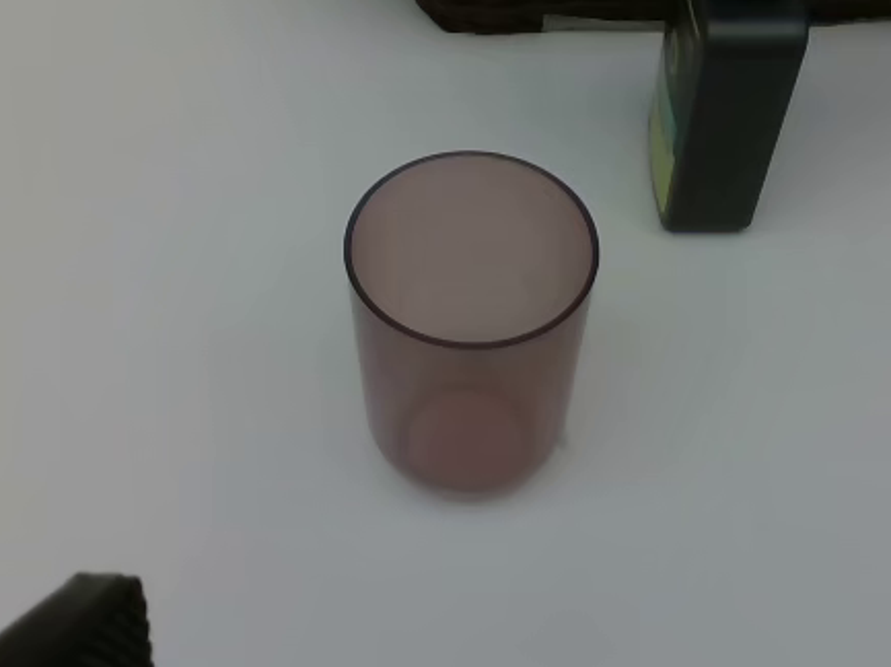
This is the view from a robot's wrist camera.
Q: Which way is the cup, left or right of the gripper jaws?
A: left
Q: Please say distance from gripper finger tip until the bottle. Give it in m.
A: 0.306 meters
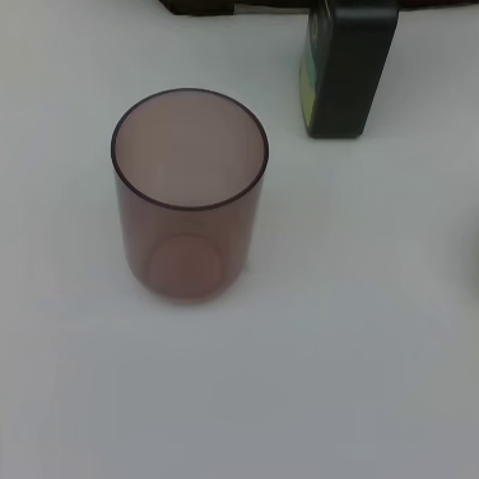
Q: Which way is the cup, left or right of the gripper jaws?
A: left
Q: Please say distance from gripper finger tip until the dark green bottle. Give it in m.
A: 0.332 meters
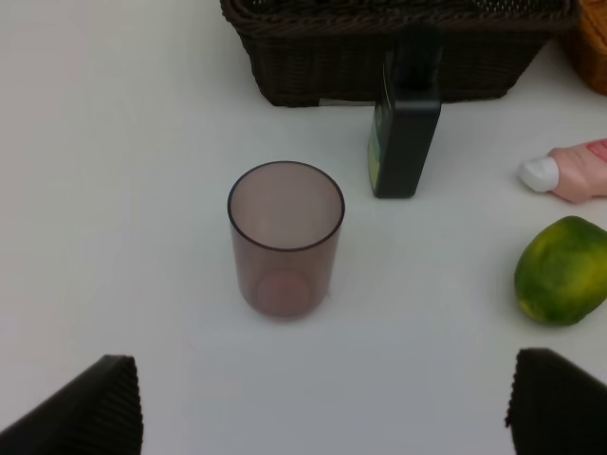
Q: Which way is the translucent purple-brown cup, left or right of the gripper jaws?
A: left
